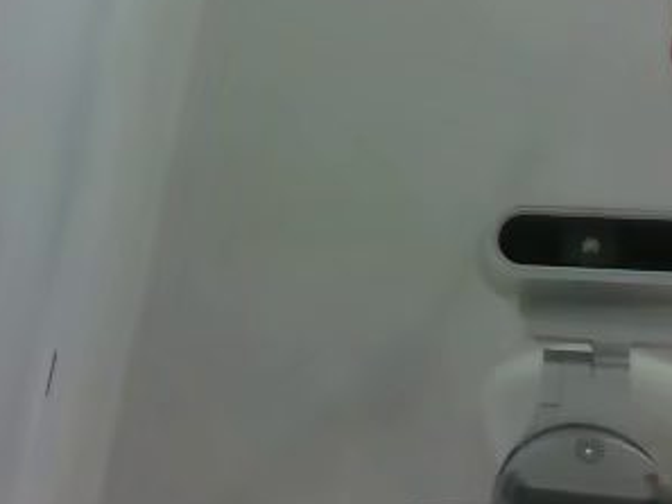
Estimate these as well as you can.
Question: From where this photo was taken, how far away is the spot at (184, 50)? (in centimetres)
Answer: around 155.3 cm

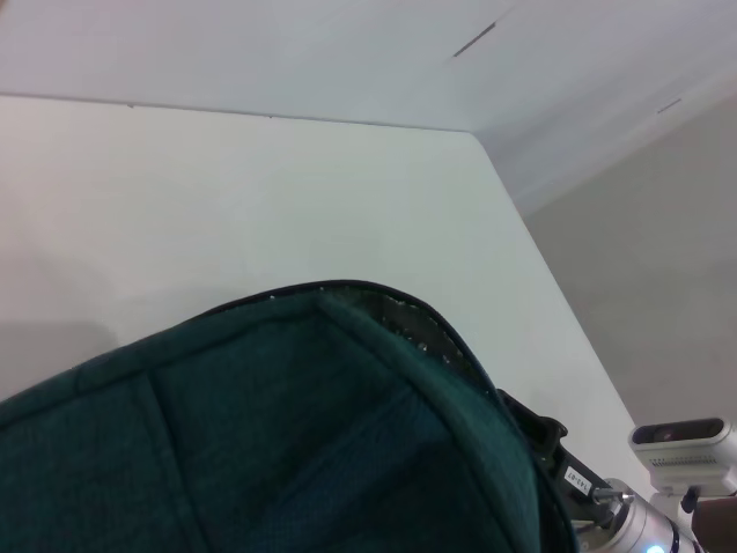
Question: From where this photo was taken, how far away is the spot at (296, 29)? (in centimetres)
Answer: around 46.7 cm

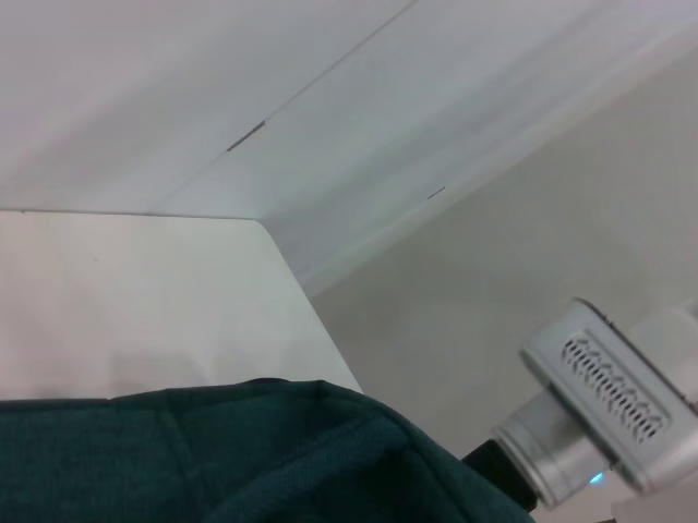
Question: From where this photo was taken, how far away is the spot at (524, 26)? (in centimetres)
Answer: around 67.5 cm

